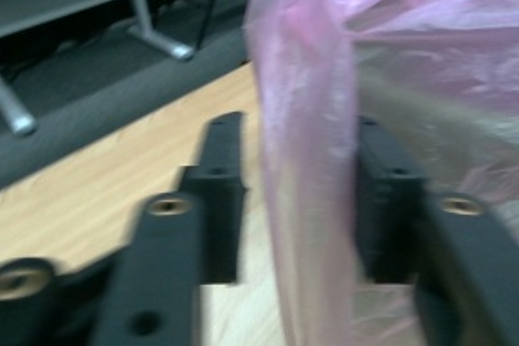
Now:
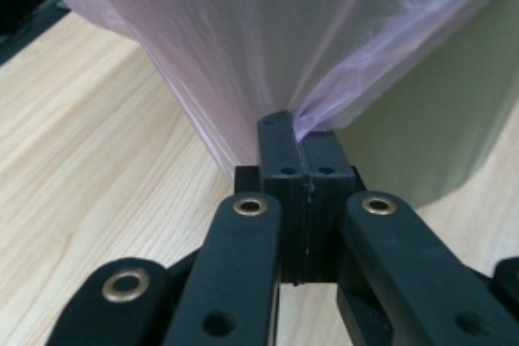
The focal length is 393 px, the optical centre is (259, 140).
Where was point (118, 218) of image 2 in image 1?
[273, 316]
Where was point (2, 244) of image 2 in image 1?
hidden
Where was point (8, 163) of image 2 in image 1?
hidden
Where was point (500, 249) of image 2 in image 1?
out of view
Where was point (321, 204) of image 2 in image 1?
on the gripper
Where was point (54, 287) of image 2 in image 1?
out of view
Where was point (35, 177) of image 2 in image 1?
hidden
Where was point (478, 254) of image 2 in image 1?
out of view
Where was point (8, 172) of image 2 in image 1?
hidden
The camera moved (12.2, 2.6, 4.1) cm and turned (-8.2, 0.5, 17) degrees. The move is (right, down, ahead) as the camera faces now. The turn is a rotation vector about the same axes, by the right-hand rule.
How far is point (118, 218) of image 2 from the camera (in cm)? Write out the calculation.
Same point in image 1: (273, 316)
Lens distortion: small
Without the rotation = (273, 316) rotated by (8.2, -0.5, -17) degrees = (309, 242)
Disparity in x = 309 - 118 = 191 px
Pixels from centre = 309 - 259 = 50 px
Depth = (focal length * move right - pixels from centre * move ahead) / disparity = (393 * 12.2 - 50 * 4.1) / 191 = (4794.6 - 205) / 191 = 4589.6 / 191 = 24.0 cm
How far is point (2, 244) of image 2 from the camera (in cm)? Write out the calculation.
Same point in image 1: hidden, so can't triangulate
Depth by eye ~ 24.7 cm
